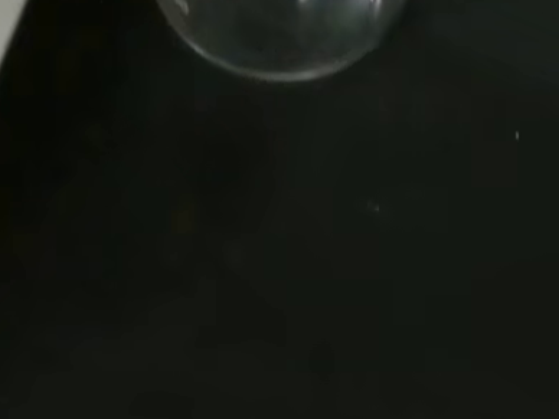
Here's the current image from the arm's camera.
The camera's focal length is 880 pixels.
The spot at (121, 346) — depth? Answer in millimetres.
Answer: 187 mm
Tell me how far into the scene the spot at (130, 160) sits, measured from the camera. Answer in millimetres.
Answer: 200 mm
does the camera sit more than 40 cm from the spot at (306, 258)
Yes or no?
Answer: no
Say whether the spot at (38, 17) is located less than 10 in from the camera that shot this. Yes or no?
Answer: yes
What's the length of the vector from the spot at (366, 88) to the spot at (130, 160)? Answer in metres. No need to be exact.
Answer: 0.06 m
